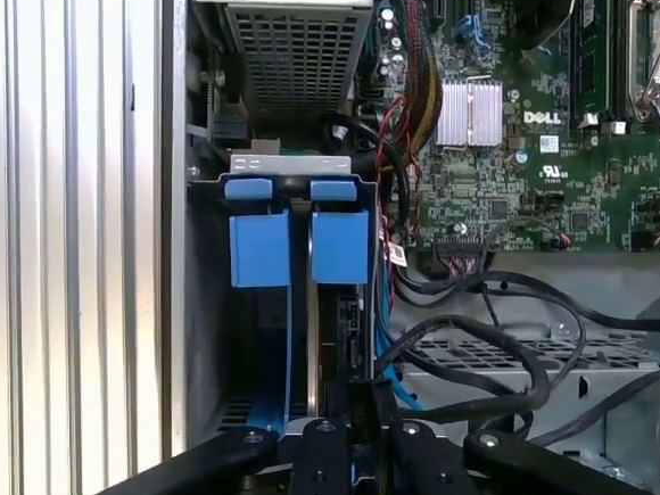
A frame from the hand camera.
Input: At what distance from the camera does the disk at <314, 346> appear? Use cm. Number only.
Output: 17.4
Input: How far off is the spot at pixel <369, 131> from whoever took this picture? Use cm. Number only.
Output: 23.1
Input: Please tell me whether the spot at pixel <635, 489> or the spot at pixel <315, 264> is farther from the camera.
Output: spot at pixel <315, 264>
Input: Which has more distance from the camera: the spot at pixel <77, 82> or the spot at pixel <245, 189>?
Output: spot at pixel <77, 82>
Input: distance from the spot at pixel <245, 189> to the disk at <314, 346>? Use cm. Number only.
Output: 6.5
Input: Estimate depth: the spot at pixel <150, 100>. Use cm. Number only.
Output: 30.9
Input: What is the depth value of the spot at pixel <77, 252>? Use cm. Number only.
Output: 29.9
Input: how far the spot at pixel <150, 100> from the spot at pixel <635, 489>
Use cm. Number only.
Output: 32.4
